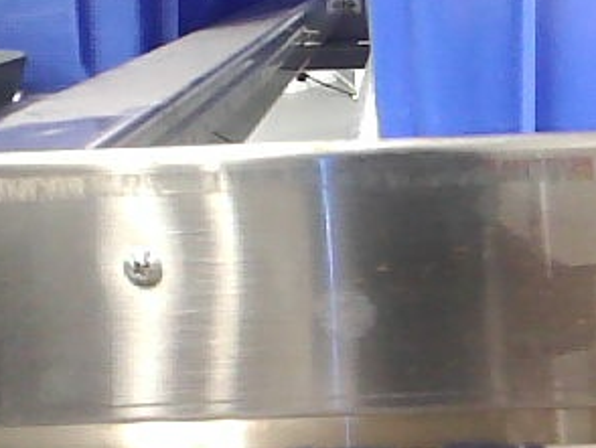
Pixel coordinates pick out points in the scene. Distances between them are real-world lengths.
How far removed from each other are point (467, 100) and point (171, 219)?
7.5 cm

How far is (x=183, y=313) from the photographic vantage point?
23.6 cm

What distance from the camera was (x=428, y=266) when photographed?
22.6cm

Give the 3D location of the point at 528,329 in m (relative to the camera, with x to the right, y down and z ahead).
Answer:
(0.053, 0.025, 0.228)

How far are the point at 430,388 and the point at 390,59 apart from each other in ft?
0.27

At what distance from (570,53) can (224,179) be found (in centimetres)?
8.9

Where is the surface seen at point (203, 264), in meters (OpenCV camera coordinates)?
(-0.021, 0.009, 0.233)

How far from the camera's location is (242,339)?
23.6 cm

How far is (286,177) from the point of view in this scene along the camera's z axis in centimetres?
22.6

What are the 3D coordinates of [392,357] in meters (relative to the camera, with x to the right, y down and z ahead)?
(0.022, 0.031, 0.232)

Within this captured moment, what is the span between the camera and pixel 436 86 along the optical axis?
0.24 meters

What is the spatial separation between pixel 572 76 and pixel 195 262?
10.2 cm

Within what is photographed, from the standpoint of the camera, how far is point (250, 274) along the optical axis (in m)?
0.23

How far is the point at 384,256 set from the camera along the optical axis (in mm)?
227

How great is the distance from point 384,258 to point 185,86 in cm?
14.3

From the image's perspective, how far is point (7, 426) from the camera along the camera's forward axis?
24.8 centimetres

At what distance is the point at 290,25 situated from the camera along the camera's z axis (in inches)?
25.13

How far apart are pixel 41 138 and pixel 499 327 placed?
12.4 cm
